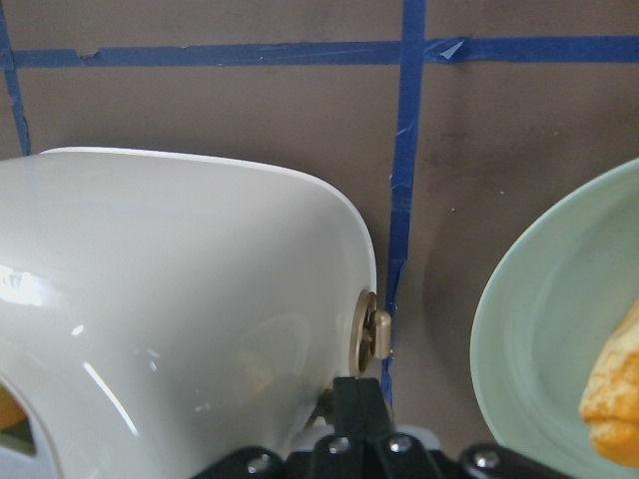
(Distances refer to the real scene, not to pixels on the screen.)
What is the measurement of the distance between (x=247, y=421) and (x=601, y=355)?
167 mm

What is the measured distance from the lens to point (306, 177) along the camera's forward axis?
23.1cm

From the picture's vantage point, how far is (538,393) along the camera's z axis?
0.775ft

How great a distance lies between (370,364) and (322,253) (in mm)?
116

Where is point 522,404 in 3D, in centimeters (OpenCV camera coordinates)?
(10.1, 8.7, 23.7)

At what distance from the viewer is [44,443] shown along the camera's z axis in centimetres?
11.8

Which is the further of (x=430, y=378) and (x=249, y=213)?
(x=430, y=378)

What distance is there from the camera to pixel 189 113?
0.254m

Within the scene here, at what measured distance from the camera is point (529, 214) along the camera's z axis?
215 mm

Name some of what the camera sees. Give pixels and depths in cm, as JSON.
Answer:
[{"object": "round beige knob", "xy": [368, 334], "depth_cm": 20.9}]

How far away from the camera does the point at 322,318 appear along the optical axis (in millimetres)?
170

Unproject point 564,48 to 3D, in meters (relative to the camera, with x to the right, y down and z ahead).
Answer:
(0.098, -0.077, 0.188)

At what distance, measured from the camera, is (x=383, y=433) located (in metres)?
0.119

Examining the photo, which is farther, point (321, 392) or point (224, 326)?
point (321, 392)

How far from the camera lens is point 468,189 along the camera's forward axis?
220 mm

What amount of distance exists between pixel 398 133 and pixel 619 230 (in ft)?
0.346

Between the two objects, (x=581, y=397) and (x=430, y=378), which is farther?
(x=430, y=378)

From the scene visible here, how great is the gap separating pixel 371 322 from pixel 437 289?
5.3 centimetres
